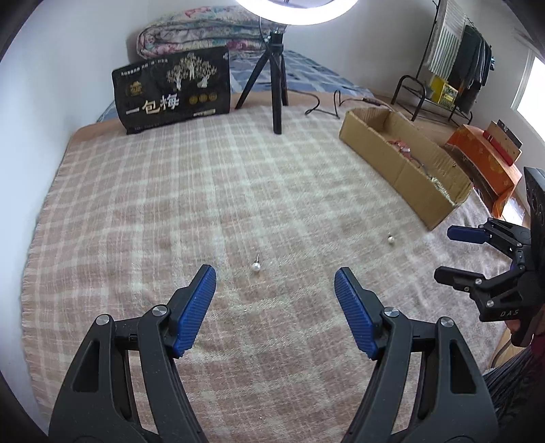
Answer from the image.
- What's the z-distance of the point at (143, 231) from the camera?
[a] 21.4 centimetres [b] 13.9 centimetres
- [a] 21.4 centimetres
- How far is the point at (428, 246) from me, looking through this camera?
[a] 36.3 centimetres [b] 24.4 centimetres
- [b] 24.4 centimetres
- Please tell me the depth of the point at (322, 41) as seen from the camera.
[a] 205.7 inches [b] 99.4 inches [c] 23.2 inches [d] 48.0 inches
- [d] 48.0 inches
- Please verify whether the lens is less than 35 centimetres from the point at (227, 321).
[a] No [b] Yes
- [b] Yes
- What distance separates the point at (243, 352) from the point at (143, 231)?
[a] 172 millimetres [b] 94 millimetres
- [a] 172 millimetres
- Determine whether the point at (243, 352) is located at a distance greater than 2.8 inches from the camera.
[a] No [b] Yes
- [b] Yes
